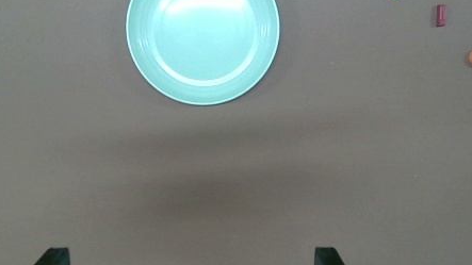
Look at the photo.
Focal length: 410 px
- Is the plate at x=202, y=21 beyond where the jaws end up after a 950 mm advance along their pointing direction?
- No.
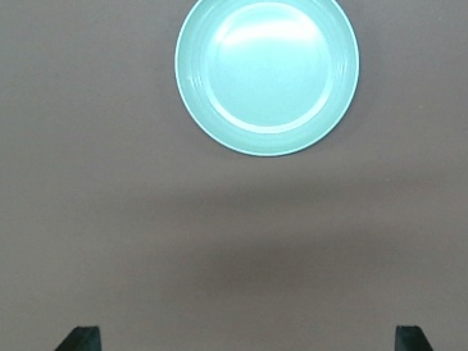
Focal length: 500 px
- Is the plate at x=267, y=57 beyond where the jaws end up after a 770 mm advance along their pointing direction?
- No.
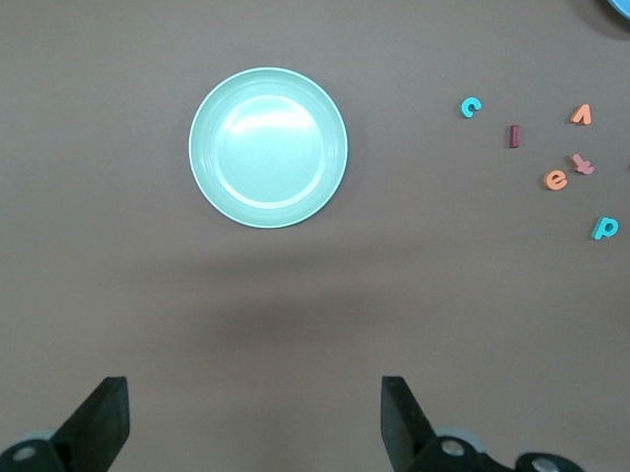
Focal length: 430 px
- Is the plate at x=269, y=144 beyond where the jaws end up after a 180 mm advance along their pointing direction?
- Yes.
